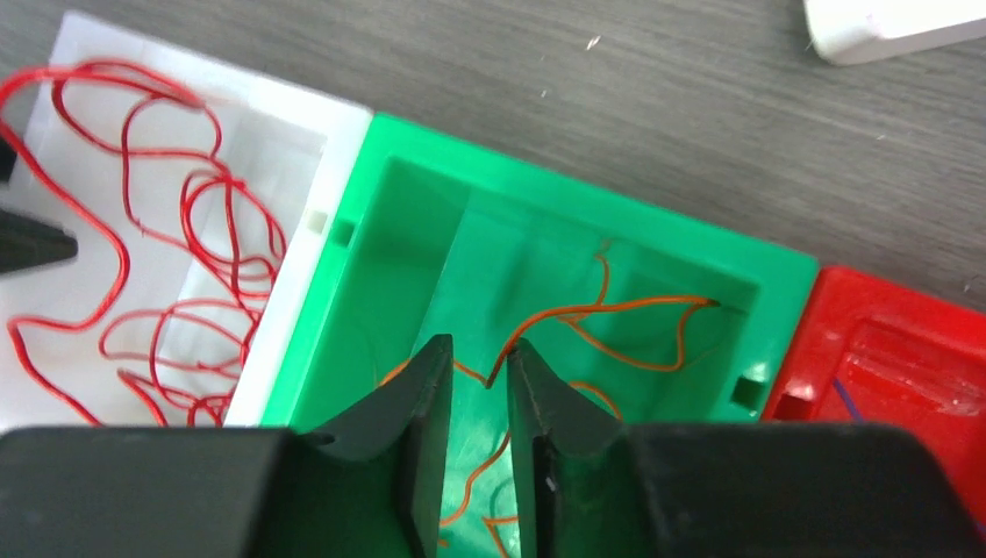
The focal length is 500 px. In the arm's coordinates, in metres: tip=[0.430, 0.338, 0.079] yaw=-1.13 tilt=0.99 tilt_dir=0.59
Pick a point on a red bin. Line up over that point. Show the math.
Red bin: at (885, 351)
Spot straight below the gripper: (510, 342)
Gap right in the picture: about 0.130 m
Gap up in the picture: about -0.003 m
Picture right, in the arm's axes = (cos(yaw), sin(yaw)) = (cos(-1.13), sin(-1.13)) = (0.427, -0.904)
Picture up, in the arm's axes = (-sin(yaw), cos(yaw)) = (0.904, 0.427)
Move = gap right * picture right + gap up * picture up = 0.130 * (0.427, -0.904) + (-0.003) * (0.904, 0.427) = (0.053, -0.119) m
New position = tip + move = (0.430, 0.338) + (0.053, -0.119) = (0.483, 0.219) m
Distance to move = sqrt(0.053^2 + (-0.119)^2) = 0.130 m
Lined up to begin with (within 0.02 m)? 0.130 >= 0.02, so no
